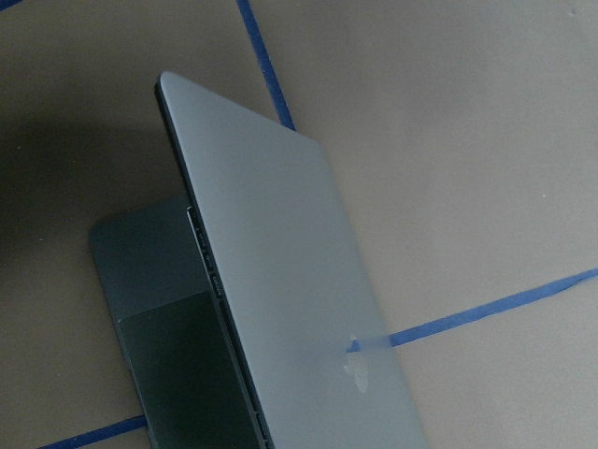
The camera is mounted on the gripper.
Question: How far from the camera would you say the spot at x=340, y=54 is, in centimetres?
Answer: Looks like 35.9 cm.

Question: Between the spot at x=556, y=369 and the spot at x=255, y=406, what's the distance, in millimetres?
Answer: The distance is about 284 mm.

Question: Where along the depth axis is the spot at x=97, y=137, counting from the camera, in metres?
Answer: I'd say 0.383 m.

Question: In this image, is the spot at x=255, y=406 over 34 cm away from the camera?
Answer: no

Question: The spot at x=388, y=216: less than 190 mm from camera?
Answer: no

